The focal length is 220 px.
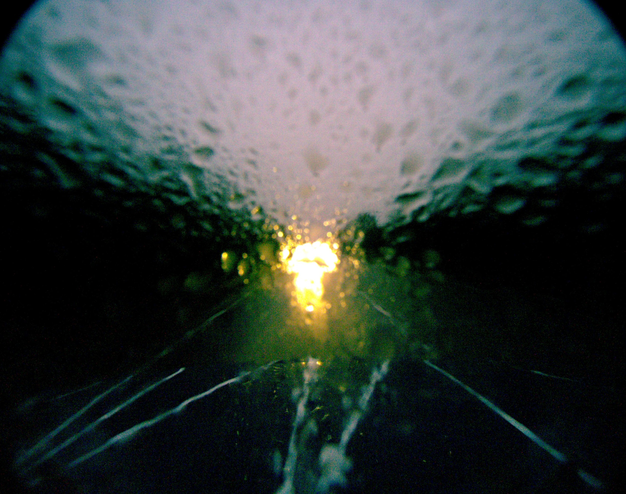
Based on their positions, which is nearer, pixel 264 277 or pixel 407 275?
pixel 407 275

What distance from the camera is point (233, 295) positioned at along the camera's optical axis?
822 centimetres

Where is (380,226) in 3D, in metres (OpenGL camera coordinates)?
(11.86, 4.07, -39.06)

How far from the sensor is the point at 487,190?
1329cm

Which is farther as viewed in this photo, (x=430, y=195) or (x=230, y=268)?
(x=430, y=195)

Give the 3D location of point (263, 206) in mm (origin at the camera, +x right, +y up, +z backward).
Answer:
(-18335, 15362, -79178)

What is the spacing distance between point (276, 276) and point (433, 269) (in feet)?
34.5

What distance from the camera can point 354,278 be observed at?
11548 millimetres

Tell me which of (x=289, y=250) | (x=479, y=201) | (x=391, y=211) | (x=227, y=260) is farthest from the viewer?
(x=289, y=250)

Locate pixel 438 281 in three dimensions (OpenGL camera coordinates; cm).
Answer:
(560, -143, -989)

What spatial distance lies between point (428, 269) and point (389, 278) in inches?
229

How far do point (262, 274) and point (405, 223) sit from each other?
20.9 meters

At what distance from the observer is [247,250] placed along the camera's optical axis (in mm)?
27575

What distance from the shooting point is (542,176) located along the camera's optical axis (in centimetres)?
1114

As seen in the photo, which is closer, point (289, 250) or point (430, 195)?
point (430, 195)

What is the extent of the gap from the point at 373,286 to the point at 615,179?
9.65 metres

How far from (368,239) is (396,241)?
13677 mm

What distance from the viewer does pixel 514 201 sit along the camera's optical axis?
1241 cm

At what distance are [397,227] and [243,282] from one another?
2218 centimetres

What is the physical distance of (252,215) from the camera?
65092 mm

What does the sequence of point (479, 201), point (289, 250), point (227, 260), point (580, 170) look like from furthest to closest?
point (289, 250) → point (227, 260) → point (479, 201) → point (580, 170)

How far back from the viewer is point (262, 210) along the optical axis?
257 feet

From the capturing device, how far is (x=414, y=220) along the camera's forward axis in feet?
74.3
